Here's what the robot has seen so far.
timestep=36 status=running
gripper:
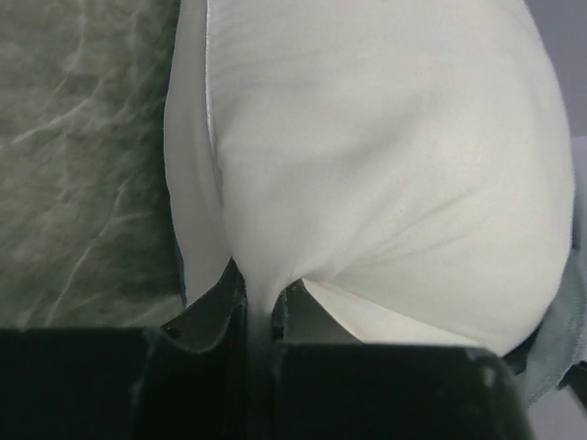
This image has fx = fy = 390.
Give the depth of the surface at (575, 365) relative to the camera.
The camera sees the surface at (575, 365) at a depth of 33.2 cm.

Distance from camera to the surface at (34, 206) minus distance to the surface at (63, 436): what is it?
Taking the surface at (63, 436) as the reference, the surface at (34, 206) is farther away by 19.3 cm.

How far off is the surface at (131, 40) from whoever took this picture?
Along the camera's viewing axis, the surface at (131, 40) is 25.9 cm out.

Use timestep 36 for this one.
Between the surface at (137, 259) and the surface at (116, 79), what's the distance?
The distance from the surface at (137, 259) to the surface at (116, 79) is 12.3 cm.

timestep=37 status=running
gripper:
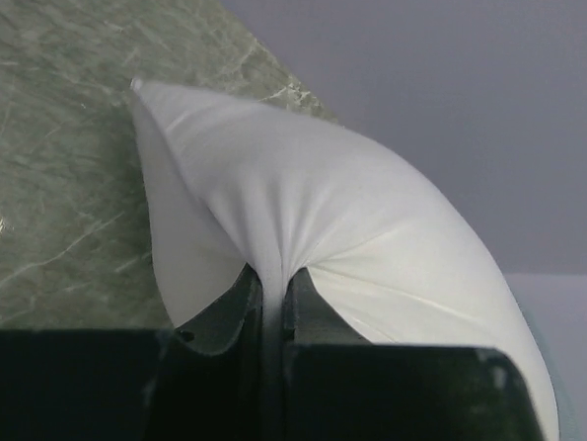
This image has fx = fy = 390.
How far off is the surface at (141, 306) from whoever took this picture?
Measured from the camera, the surface at (141, 306) is 38.5 cm away.

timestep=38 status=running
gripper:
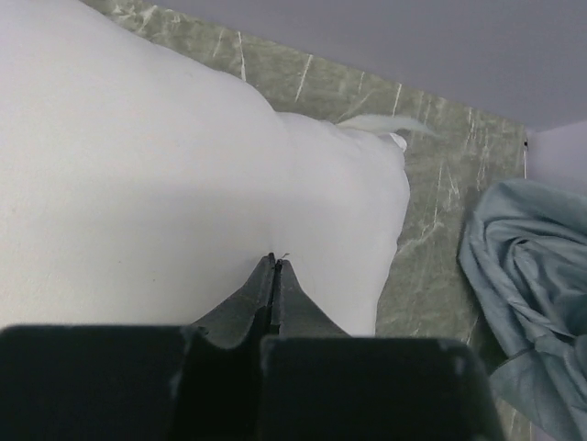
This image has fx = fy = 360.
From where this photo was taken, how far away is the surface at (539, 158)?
From the lens, the surface at (539, 158) is about 69.9 cm away.

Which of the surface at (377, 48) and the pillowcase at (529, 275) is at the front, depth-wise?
Of the two, the surface at (377, 48) and the pillowcase at (529, 275), the one nearest the camera is the surface at (377, 48).

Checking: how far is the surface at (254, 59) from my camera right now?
The range from the camera to the surface at (254, 59) is 39.0 cm.

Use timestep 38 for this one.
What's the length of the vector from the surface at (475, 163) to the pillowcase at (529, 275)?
The distance separating the surface at (475, 163) and the pillowcase at (529, 275) is roughly 19.3 cm.

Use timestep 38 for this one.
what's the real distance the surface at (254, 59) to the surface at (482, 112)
The distance separating the surface at (254, 59) and the surface at (482, 112) is roughly 41.9 cm.

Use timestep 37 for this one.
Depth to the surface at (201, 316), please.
The range from the camera to the surface at (201, 316) is 8.9 cm.

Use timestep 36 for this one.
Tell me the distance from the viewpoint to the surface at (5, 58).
Looking through the camera, the surface at (5, 58) is about 20.8 cm away.

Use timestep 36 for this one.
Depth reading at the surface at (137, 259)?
The distance from the camera to the surface at (137, 259) is 26.9 cm.

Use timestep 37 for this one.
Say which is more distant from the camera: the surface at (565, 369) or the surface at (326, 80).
Between the surface at (565, 369) and the surface at (326, 80), the greater distance from the camera belongs to the surface at (565, 369).

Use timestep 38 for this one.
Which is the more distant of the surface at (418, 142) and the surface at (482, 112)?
In terms of distance to the camera, between the surface at (418, 142) and the surface at (482, 112) the larger belongs to the surface at (482, 112).

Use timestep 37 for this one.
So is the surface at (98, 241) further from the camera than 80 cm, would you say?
no

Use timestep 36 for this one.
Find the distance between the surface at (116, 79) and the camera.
In camera coordinates, the surface at (116, 79) has a depth of 25.2 cm.

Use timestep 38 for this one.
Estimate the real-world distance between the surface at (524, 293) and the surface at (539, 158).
The surface at (524, 293) and the surface at (539, 158) sit about 32.9 cm from each other.

